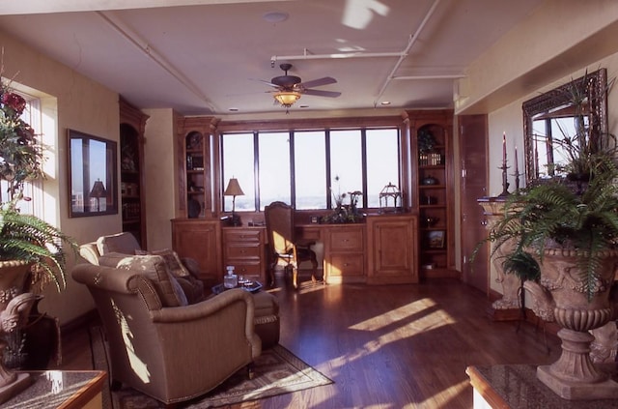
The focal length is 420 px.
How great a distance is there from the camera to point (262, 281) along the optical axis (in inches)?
248

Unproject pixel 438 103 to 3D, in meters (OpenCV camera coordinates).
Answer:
(2.05, -1.58, 6.68)

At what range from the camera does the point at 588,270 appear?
1106 mm

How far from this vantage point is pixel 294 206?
281 inches

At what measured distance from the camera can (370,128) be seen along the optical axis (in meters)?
7.07

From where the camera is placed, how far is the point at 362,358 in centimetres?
338

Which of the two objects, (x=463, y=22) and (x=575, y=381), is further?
(x=463, y=22)

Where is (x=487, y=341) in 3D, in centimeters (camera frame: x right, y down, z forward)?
(155, 119, 369)

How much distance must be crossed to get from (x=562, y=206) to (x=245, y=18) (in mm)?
2906

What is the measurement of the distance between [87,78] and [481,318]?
16.3 ft

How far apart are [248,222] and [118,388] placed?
13.9ft

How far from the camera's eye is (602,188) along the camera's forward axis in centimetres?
121

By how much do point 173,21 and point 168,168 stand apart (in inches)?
134

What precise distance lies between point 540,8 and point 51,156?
450cm

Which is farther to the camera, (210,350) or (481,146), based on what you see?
(481,146)

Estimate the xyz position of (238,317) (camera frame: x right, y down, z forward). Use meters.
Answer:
(-0.47, 0.75, 2.82)

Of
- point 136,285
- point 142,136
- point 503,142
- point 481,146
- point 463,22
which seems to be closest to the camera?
point 136,285

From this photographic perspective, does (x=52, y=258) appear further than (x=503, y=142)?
No

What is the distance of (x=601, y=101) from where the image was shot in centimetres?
308

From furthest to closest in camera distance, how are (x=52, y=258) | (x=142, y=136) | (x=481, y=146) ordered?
(x=142, y=136) → (x=481, y=146) → (x=52, y=258)

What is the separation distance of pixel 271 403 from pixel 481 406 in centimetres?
163

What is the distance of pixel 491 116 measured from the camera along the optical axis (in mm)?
5141

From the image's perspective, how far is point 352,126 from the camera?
696 centimetres
